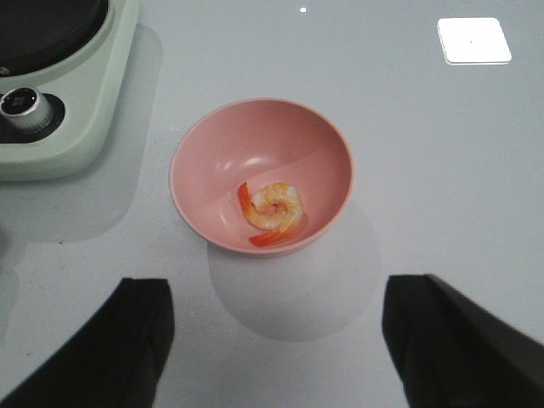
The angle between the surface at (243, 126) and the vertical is 28°.
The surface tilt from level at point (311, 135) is 67°.
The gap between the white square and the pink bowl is 19 cm.
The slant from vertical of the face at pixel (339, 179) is 26°.
